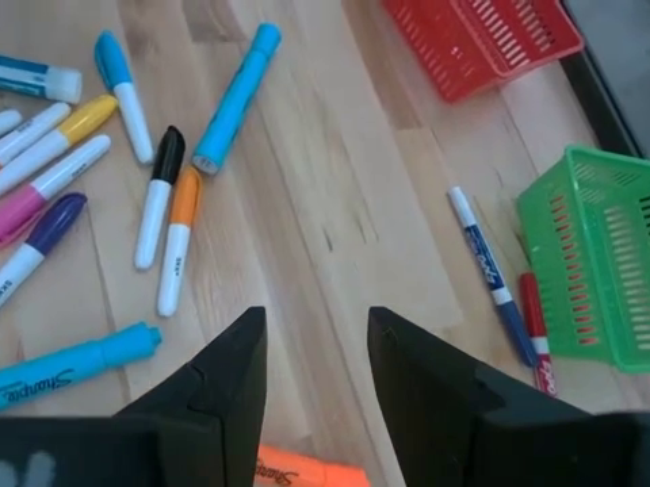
**Question:** Is the light blue marker at (16,384)'s pixel x-coordinate greater than half the image width?
**Answer:** No.

**Question:** Suppose the image is mirrored so that its left and right trade places. Is the green basket at (612,242) then on the left or right side?
**Answer:** Left.

**Question:** Turn this picture upside down. Is the red marker at (534,298) then on the right or left of the light blue marker at (16,384)?
**Answer:** Left.

**Question:** Which side of the photo is the green basket at (612,242) not on, right or left?
**Answer:** Left.

**Question:** If I exchange the positions of the red marker at (534,298) and the blue-capped marker at (52,227), which way does the blue-capped marker at (52,227) travel in this photo, left or right?
**Answer:** Right.

